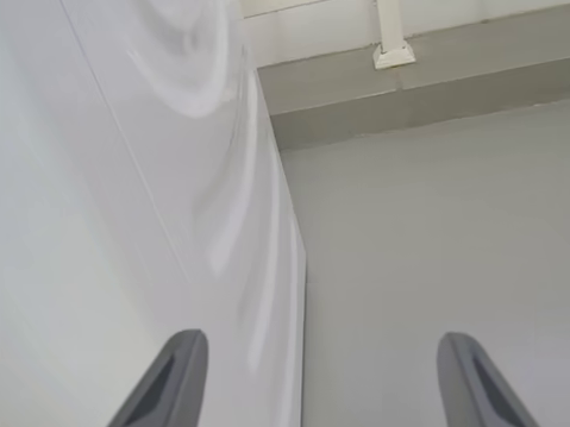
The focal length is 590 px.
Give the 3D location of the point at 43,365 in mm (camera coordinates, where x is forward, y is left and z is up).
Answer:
(279, 116, -73)

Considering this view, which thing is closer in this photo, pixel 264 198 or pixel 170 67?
pixel 170 67

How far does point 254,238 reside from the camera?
467mm

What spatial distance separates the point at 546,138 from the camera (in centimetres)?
83.1

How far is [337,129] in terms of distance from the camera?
952 millimetres

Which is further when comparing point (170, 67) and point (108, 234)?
point (170, 67)

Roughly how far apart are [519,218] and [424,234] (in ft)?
0.385

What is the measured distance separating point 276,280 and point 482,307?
0.771ft

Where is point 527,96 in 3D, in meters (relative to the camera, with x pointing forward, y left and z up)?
(0.908, -0.378, 0.182)

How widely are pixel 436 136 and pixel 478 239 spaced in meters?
0.260

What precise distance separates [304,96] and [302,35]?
0.127 meters

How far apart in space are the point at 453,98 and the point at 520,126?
4.37 inches

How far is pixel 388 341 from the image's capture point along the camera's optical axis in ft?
1.969

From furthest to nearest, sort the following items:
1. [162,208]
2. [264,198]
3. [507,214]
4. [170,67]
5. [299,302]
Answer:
[507,214], [299,302], [264,198], [170,67], [162,208]

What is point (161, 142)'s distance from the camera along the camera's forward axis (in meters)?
0.306

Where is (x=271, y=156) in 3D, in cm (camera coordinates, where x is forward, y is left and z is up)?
(59.7, 1.3, 5.8)

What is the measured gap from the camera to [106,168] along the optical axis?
0.242 metres

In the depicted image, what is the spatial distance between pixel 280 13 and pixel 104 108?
809mm

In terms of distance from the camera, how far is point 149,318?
260 mm

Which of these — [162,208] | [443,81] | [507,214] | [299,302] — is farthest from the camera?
[443,81]

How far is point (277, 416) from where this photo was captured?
451 millimetres

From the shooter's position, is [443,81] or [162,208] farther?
[443,81]

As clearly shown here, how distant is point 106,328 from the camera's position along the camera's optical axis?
262mm
